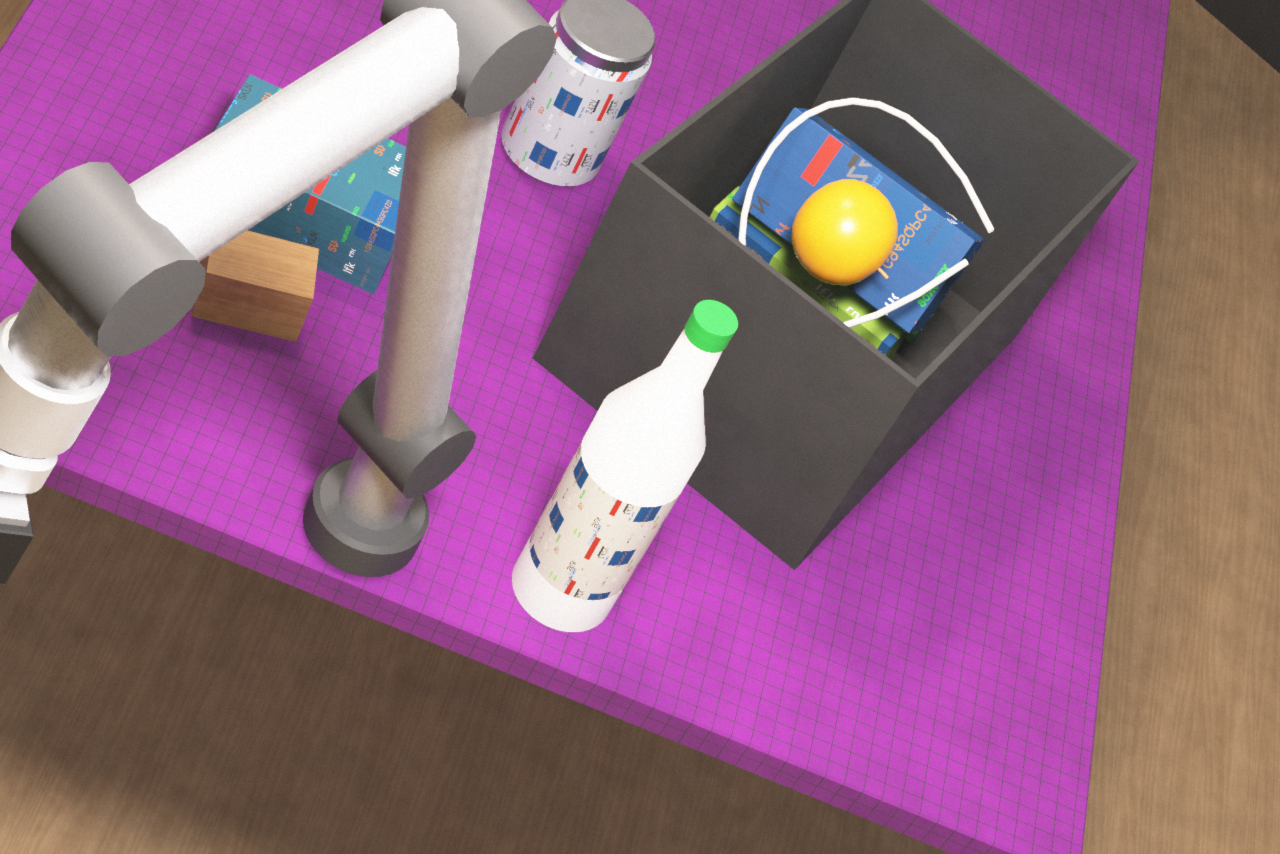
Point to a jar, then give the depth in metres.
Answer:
(580,91), 2.046 metres

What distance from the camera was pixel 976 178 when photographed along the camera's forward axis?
214.9cm

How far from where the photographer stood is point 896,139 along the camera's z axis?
2.174m

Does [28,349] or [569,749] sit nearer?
[28,349]

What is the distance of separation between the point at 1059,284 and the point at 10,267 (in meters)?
0.923

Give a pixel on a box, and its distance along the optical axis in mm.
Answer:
(915, 214), 1974 mm

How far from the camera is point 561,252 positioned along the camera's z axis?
6.832 ft

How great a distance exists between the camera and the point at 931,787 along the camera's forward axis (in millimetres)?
1867

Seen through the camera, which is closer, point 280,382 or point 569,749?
point 280,382

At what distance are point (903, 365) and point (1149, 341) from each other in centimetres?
159.4

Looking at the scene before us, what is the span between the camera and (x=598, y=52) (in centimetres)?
202.3

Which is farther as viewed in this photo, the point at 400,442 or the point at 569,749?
the point at 569,749

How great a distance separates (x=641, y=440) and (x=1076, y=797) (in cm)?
46.8

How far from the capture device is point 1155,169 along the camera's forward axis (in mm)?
3915

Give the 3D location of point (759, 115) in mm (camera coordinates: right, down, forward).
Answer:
(95, -248, 2060)

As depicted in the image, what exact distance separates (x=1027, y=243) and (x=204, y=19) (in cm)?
70.1

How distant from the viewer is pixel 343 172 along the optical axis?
1951 millimetres

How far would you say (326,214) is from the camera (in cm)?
193.4

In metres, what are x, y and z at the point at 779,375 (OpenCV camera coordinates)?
(0.100, -0.037, 1.864)
